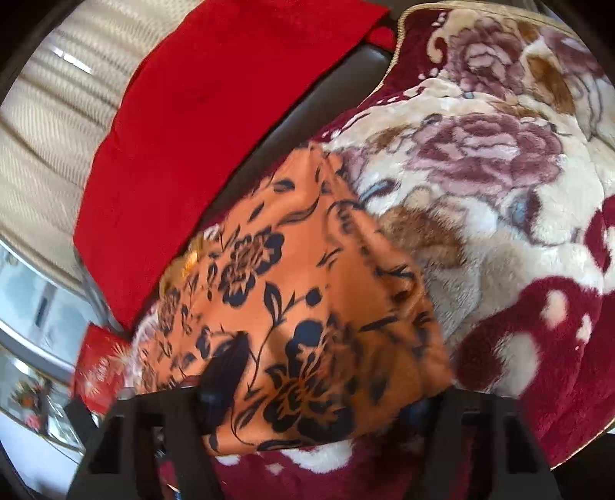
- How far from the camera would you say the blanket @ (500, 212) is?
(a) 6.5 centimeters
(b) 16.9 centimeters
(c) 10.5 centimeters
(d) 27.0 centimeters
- c
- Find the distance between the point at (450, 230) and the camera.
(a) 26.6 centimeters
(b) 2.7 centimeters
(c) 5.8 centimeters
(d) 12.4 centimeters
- d
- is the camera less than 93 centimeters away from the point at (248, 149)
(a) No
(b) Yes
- b
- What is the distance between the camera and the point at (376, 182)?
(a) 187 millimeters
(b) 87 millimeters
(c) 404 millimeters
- a
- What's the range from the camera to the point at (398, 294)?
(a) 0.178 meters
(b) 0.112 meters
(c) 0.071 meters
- b
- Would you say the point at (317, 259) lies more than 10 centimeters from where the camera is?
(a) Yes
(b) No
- a
